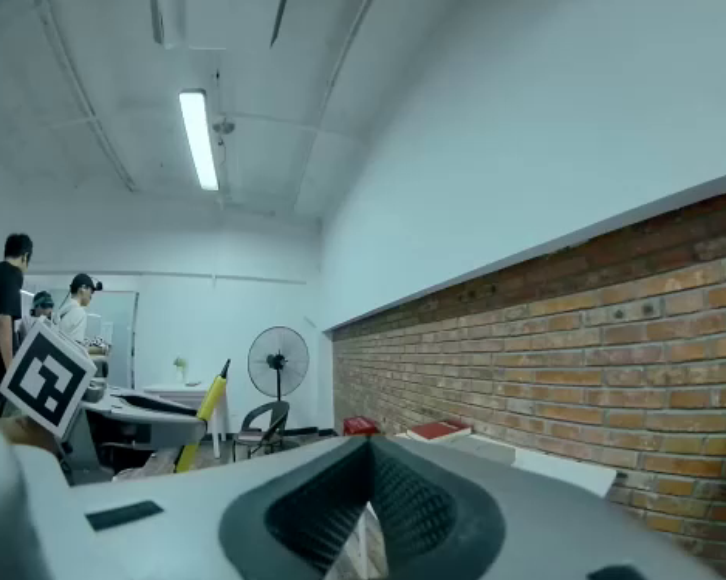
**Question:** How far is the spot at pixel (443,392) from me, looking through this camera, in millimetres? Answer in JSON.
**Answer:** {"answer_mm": 1048}

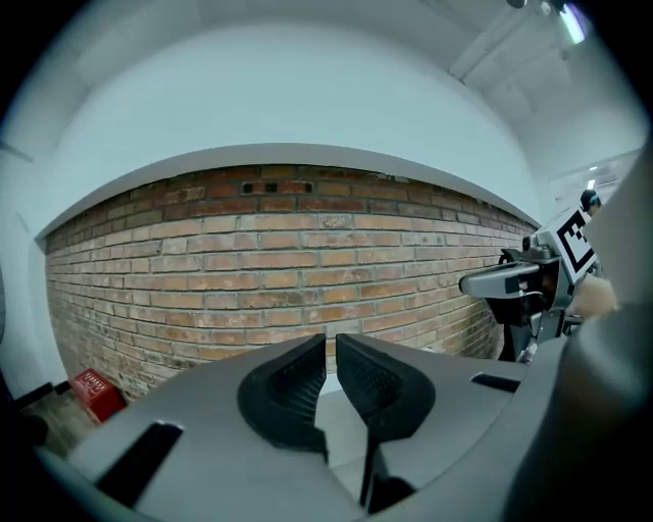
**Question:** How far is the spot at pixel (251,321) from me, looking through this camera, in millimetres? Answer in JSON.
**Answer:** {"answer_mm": 410}

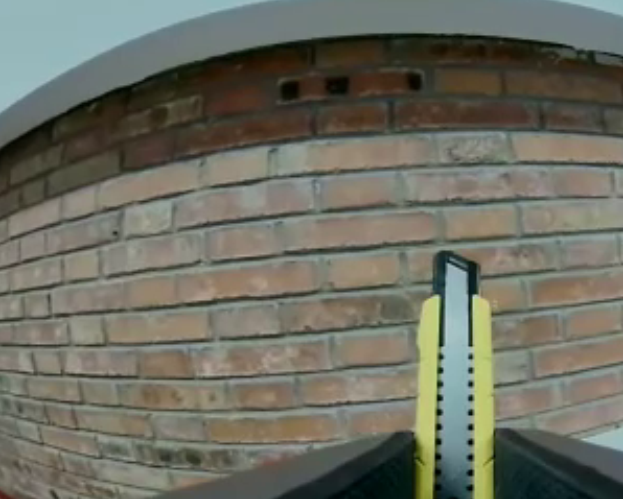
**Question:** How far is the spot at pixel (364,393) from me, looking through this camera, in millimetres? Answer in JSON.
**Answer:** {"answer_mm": 439}

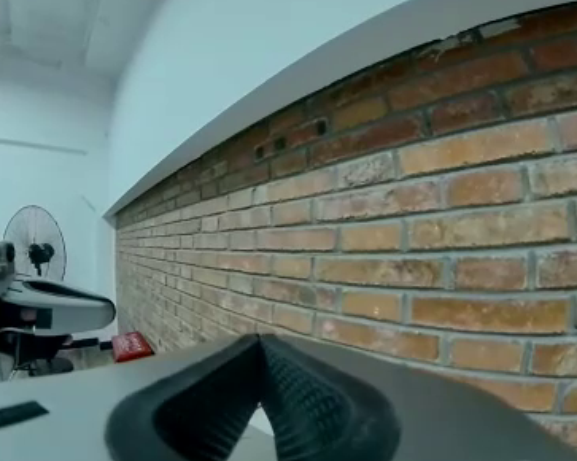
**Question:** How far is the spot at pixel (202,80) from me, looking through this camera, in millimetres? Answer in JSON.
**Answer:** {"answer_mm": 543}

